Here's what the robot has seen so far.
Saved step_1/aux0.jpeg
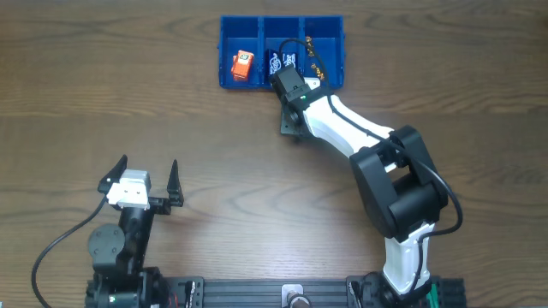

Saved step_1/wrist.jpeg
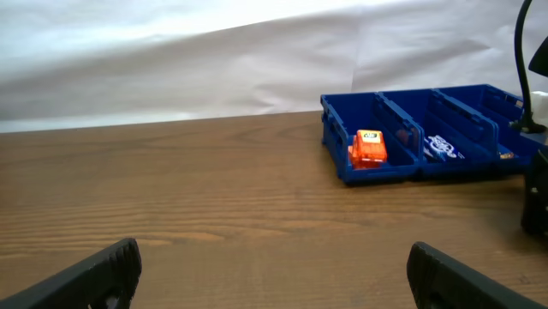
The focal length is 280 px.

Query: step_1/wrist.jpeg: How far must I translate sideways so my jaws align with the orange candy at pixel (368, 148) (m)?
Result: Right by 0.124 metres.
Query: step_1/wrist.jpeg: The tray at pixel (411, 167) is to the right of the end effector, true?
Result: Yep.
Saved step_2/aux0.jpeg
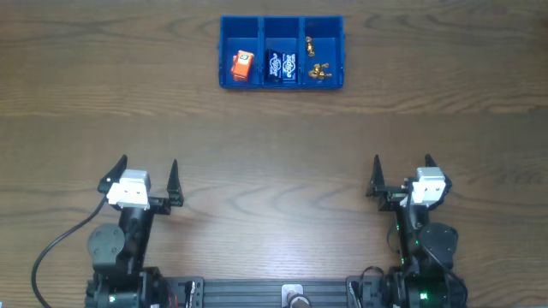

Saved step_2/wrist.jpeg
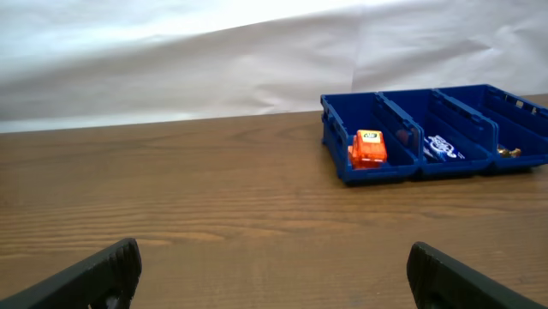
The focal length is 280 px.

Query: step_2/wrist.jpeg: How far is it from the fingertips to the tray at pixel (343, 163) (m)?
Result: 0.304 metres.
